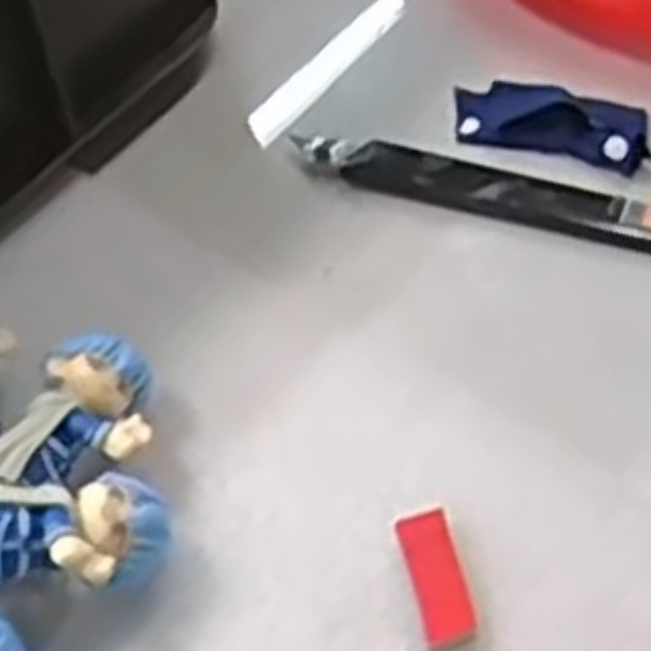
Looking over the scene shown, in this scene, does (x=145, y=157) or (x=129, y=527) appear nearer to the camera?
(x=129, y=527)

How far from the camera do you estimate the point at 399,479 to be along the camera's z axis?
38.2cm

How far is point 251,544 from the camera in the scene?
0.382 m

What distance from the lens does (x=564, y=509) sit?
374 millimetres

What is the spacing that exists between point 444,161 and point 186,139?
8.9cm

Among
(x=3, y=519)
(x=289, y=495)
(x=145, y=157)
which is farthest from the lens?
(x=145, y=157)

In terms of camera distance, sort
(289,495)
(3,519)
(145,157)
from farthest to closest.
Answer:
(145,157), (289,495), (3,519)

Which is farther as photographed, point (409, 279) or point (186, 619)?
point (409, 279)

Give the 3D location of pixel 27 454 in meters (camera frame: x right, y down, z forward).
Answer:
(-0.074, 0.032, 0.375)

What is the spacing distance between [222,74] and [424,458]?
18.3 cm

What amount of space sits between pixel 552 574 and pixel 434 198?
0.134 meters

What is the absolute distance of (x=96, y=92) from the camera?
47.0 cm

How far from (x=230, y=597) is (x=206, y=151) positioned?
0.163 metres

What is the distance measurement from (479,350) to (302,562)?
7.8 cm

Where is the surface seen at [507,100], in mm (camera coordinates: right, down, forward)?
(60, -74, 463)

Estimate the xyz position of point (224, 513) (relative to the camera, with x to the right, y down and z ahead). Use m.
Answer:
(-0.026, 0.049, 0.388)

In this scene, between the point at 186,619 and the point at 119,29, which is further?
the point at 119,29

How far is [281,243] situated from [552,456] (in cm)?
11.5

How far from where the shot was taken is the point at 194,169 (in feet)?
1.544

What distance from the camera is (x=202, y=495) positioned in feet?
1.293

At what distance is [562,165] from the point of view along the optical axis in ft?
1.474

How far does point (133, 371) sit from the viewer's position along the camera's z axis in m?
0.396

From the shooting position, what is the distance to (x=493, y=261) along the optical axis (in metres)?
0.429
